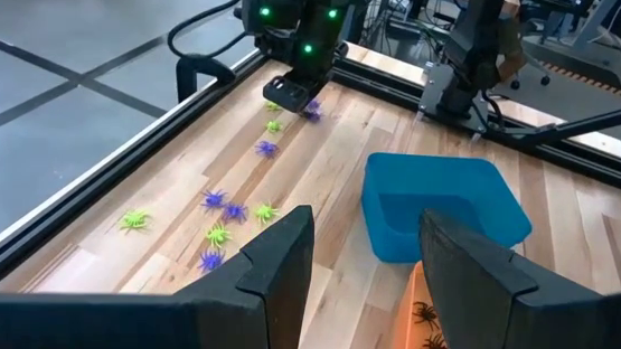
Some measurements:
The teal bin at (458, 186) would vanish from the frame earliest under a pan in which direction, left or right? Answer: Left
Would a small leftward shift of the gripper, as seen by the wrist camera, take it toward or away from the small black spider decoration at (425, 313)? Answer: Away from
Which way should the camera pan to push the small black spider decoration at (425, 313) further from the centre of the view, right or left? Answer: Left
